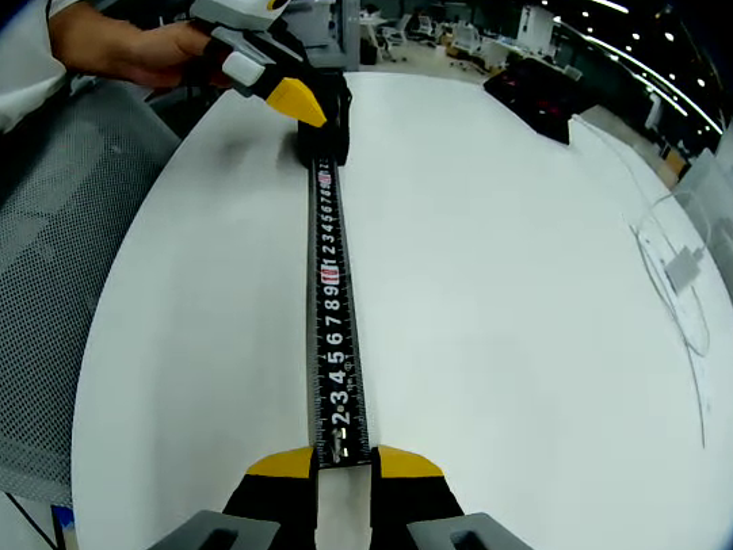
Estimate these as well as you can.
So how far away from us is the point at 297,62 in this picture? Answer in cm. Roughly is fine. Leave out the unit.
20
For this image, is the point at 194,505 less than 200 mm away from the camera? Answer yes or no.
Yes
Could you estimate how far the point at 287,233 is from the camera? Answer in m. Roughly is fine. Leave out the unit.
0.20
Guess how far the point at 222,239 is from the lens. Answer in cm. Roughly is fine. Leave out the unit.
19
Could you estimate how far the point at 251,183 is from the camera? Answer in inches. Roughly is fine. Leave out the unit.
9
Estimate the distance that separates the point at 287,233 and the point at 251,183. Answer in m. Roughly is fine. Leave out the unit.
0.08
